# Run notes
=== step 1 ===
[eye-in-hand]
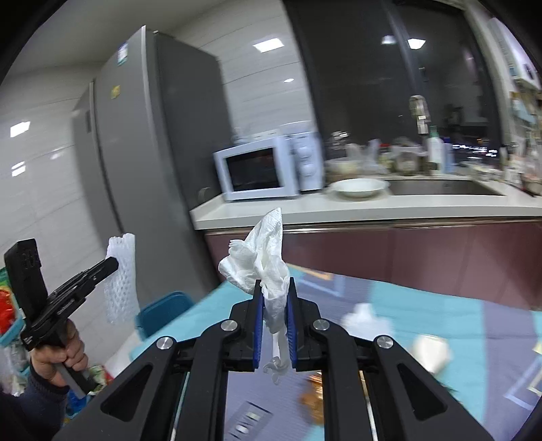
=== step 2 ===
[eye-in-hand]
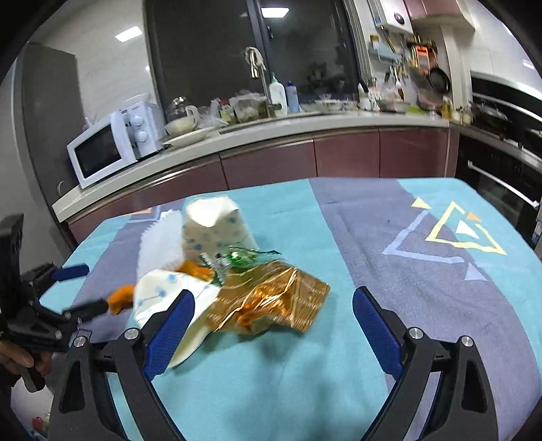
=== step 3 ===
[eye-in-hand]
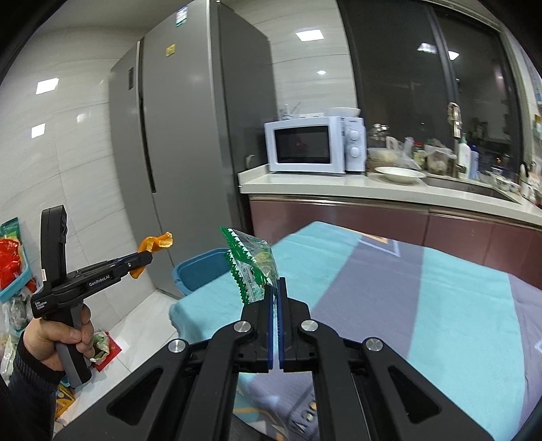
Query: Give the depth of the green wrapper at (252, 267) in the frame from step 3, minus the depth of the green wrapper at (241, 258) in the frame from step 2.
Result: -2.6 inches
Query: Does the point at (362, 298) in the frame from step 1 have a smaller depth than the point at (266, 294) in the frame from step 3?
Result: no
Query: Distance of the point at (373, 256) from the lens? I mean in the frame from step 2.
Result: 8.0 inches
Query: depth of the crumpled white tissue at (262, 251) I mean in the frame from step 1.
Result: 5.5 inches
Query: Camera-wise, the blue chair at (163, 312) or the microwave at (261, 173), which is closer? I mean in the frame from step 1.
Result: the blue chair
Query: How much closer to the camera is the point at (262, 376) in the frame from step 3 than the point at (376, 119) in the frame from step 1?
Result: 31.5 inches
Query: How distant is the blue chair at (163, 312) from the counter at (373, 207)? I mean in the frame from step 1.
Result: 31.0 inches
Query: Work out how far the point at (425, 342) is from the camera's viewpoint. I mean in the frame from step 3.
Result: 8.0 inches
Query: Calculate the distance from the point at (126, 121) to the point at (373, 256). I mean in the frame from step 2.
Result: 37.5 inches
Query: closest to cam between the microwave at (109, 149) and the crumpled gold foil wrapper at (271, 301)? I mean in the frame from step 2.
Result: the crumpled gold foil wrapper
